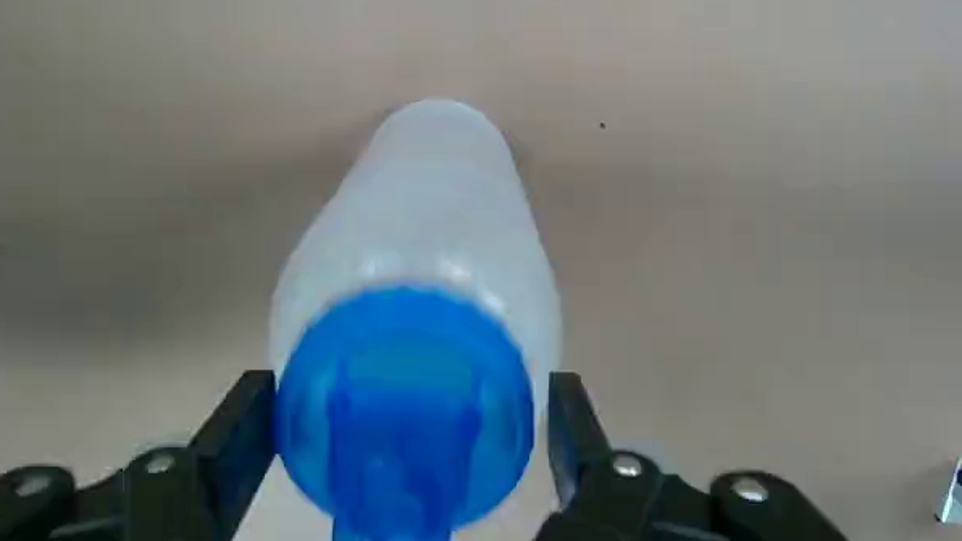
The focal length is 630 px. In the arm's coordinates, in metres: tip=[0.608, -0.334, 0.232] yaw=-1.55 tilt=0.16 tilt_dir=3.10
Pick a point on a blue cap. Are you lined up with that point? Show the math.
Blue cap: pixel (405, 417)
Where the gripper would land: (415, 394)
Error right in the image ≈ 0.001 m
Error up in the image ≈ 0.017 m (measured in the arm's xy plane; from this camera angle, the point appears below the landing spot)
Image right, in the arm's axes = (cos(yaw), sin(yaw)) = (cos(-1.55), sin(-1.55)) = (0.021, -1.000)
Image up, in the arm's axes = (-sin(yaw), cos(yaw)) = (1.000, 0.021)
Move = error right × image right + error up × image up = 0.001 × (0.021, -1.000) + 0.017 × (1.000, 0.021) = (0.017, -0.001) m
Target = tip + move = (0.608, -0.334) + (0.017, -0.001) = (0.625, -0.335) m
Length of the move = √(0.017² + (-0.001)²) = 0.017 m
Lined up (within 0.02 m)? 0.017 < 0.02, so yes
